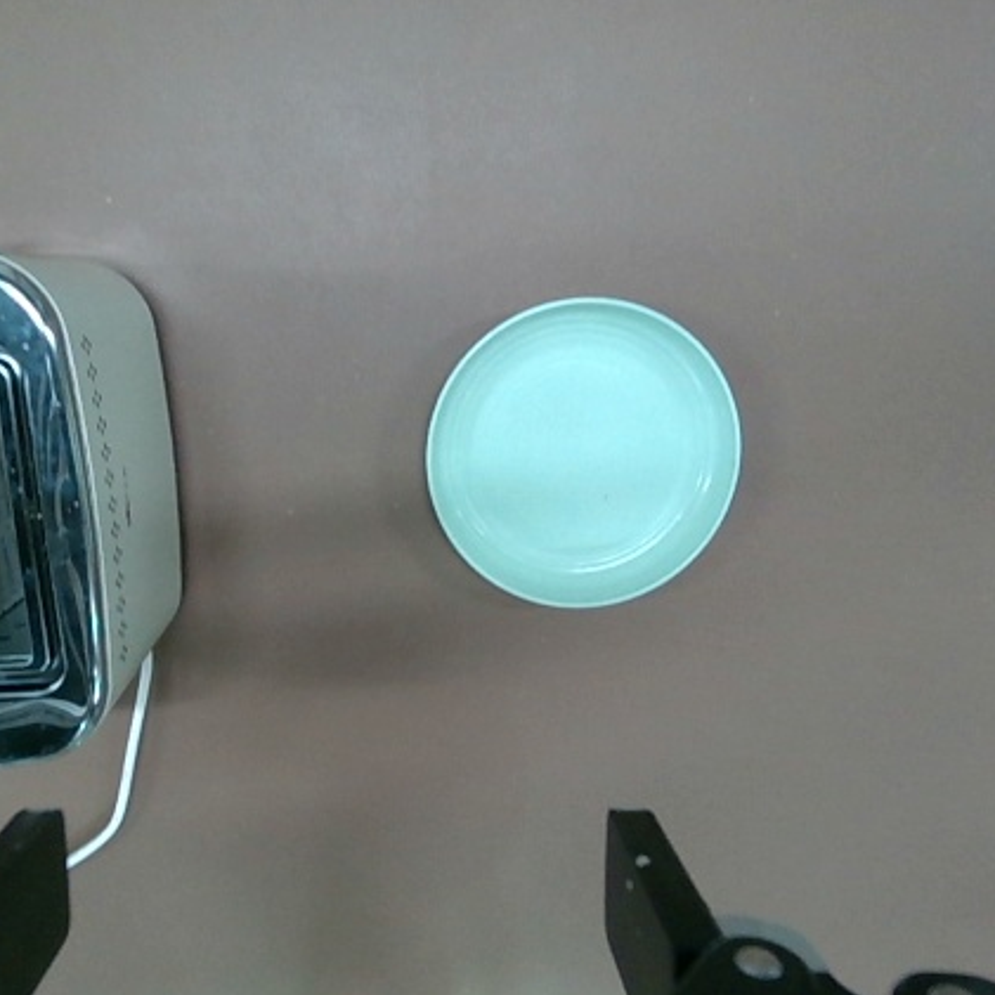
From the jaws, the toaster seen at 8,372 is off to the left as seen in the photo.
Gripper direction (vertical, image) to get away from the toaster seen at 8,372: down.
